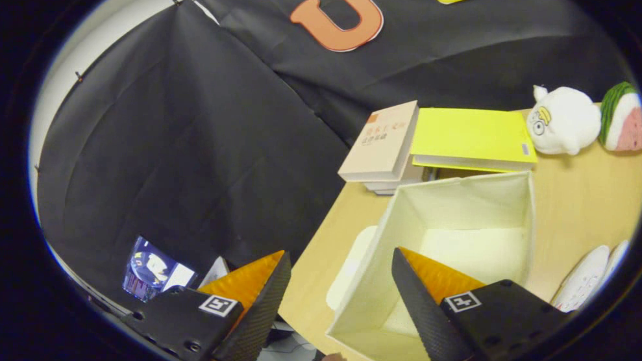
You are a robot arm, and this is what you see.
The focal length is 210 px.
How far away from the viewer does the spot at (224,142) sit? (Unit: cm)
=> 82.9 cm
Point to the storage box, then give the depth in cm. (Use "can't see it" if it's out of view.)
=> (459,206), 27.5 cm
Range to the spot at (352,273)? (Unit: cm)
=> 42.8 cm
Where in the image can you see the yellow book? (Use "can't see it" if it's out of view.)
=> (471,139)
